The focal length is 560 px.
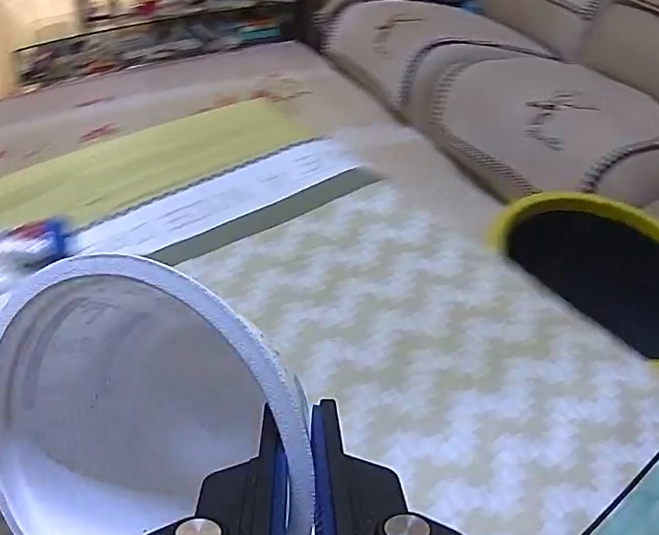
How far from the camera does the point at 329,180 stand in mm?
420

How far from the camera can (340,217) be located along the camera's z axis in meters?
0.39

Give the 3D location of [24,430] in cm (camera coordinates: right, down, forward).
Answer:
(-7.0, 3.7, 11.2)

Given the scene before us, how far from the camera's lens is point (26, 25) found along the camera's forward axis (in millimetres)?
2256

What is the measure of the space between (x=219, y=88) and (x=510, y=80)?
1.09m

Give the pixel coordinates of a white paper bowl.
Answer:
(121, 379)

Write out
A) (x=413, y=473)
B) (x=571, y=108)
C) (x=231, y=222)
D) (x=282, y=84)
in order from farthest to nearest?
1. (x=282, y=84)
2. (x=571, y=108)
3. (x=231, y=222)
4. (x=413, y=473)

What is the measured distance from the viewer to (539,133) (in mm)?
1174

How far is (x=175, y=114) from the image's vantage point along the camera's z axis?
5.840ft

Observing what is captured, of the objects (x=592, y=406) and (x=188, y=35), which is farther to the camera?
(x=188, y=35)

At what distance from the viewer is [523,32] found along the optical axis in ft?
5.99

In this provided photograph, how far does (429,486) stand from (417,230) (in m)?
0.19

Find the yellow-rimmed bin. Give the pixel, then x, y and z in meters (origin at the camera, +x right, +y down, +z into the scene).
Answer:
[514,225], at (0.168, -0.039, 0.490)

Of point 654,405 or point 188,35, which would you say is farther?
point 188,35

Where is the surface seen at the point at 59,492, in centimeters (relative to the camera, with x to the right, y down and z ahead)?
(-6.6, 5.5, 11.9)

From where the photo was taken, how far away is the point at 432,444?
254 millimetres

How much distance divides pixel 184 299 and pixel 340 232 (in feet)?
0.94

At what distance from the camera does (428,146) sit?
1613mm

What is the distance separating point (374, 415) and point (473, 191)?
123.9cm
